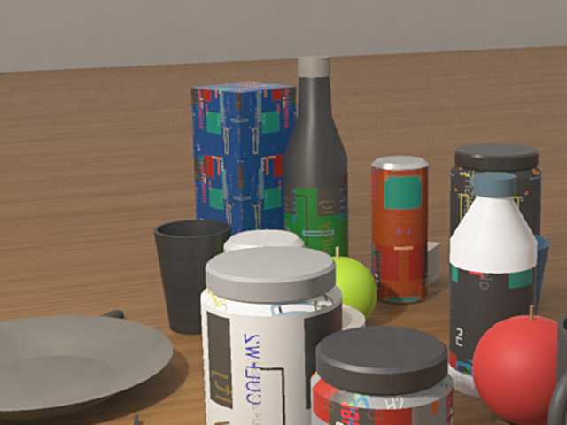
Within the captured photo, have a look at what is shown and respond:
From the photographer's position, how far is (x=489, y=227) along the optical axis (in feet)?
2.467

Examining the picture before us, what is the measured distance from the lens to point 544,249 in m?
0.862

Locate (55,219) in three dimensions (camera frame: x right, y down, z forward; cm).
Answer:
(-29.9, 0.9, 138.4)

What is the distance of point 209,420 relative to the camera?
628 mm

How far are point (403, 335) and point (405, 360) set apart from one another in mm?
40

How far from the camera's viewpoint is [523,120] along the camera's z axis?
2195 mm

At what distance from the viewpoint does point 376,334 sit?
0.591 meters

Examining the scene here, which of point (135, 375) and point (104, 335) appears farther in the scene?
point (104, 335)

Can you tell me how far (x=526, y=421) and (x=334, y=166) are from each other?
13.17 inches

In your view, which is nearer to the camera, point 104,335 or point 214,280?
point 214,280

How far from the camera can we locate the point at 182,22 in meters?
3.854

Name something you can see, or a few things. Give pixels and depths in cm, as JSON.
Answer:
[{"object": "can", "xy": [400, 228], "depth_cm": 97.1}, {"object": "bottle", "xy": [316, 166], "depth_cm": 95.4}]

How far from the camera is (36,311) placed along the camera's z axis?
99.8cm

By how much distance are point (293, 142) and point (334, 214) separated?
0.250 feet

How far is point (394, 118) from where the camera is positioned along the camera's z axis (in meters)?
2.281

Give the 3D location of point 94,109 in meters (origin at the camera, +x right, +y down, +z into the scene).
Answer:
(-0.458, -0.250, 2.560)

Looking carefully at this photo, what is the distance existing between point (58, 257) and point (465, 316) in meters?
0.574

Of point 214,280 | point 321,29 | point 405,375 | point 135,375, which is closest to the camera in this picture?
point 405,375
